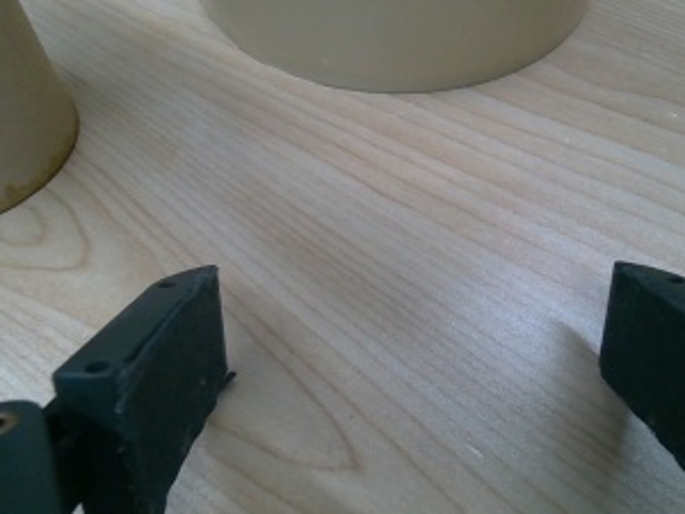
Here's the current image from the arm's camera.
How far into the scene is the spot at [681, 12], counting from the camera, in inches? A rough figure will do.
Approximately 6 inches.

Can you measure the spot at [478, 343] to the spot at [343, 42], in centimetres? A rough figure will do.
Approximately 8 centimetres.

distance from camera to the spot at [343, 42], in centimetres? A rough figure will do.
Approximately 13 centimetres.

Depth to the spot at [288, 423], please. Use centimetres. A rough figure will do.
Approximately 10 centimetres.

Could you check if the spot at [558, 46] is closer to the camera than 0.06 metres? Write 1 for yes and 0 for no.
0

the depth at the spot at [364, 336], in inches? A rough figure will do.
Approximately 4 inches.

